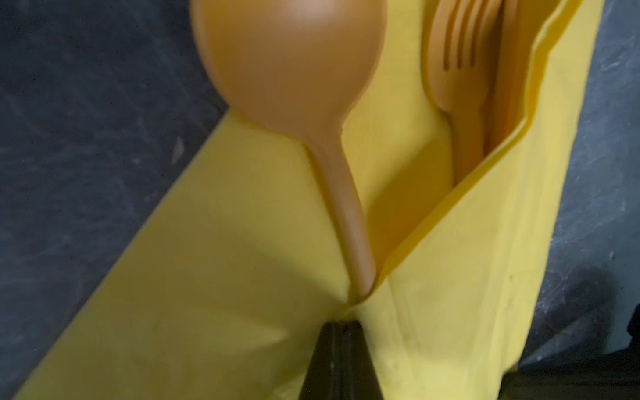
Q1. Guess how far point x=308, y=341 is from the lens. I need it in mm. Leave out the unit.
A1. 96

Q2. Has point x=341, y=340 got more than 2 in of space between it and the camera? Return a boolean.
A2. true

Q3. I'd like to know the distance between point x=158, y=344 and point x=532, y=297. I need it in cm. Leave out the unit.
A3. 13.7

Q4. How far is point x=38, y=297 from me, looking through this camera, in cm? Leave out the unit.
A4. 7.4

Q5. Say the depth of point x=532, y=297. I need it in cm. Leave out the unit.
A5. 12.2

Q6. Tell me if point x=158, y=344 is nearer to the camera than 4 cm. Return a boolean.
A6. false

